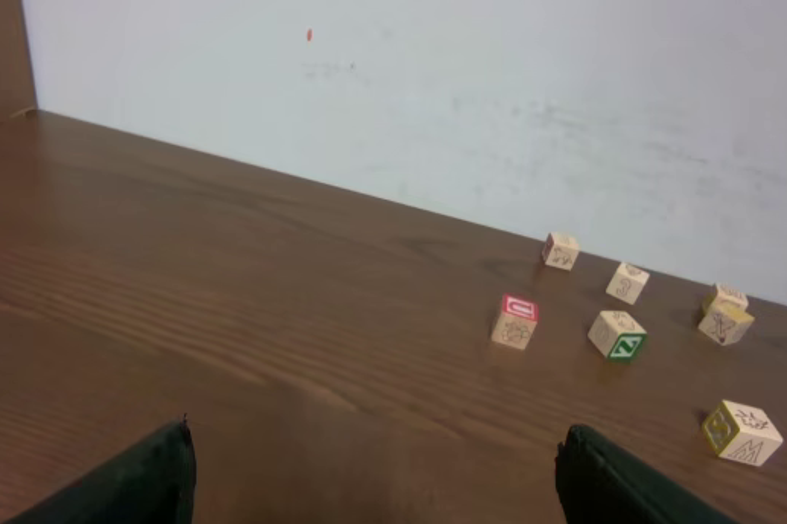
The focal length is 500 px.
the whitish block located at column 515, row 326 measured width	3.1 cm
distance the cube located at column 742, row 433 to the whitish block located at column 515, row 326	16.9 cm
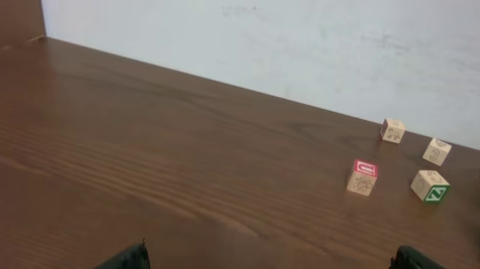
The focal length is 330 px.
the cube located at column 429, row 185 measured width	4.7 cm
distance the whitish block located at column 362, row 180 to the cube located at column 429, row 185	9.0 cm
